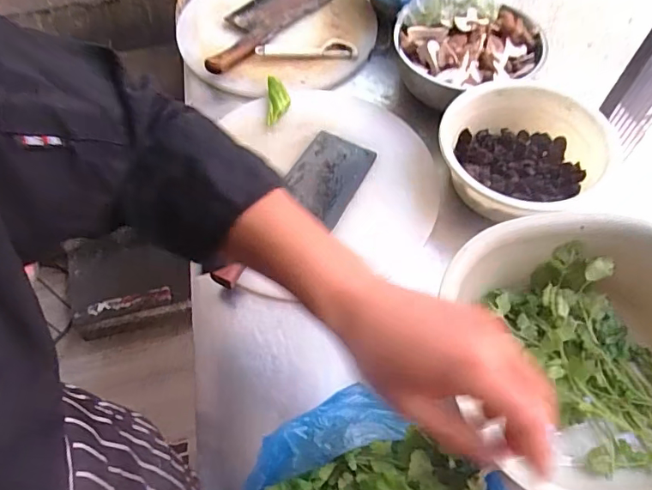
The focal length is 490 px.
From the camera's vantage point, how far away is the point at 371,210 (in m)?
0.688

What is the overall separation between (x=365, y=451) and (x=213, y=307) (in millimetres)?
286

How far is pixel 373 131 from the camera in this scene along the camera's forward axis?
30.11 inches

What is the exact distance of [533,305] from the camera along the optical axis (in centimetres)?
51.4

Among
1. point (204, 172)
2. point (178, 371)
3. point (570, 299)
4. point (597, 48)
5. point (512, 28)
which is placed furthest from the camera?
point (178, 371)

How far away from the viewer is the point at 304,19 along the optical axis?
3.000 feet

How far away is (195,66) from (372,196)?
392 mm

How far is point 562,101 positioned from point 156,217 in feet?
2.020

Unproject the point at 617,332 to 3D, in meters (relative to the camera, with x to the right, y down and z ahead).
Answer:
(0.288, 0.087, 0.494)

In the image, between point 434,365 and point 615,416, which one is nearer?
point 434,365

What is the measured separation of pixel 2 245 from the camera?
0.238 meters

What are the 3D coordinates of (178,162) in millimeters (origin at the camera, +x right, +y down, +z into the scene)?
(-103, -57, 338)

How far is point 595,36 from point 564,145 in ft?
1.214

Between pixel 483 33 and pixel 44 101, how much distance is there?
0.693 metres

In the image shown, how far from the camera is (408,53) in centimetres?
77.4

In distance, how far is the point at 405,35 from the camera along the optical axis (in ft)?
2.513

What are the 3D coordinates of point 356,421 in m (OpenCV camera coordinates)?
(0.029, 0.169, 0.466)

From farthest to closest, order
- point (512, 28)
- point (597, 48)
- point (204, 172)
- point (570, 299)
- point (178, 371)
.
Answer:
1. point (178, 371)
2. point (597, 48)
3. point (512, 28)
4. point (570, 299)
5. point (204, 172)

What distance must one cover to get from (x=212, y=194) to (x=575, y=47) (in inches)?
36.56

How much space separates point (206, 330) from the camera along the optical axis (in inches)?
24.05

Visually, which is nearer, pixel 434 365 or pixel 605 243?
pixel 434 365

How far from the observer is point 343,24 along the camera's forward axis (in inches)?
36.00

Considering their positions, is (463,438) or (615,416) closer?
(463,438)
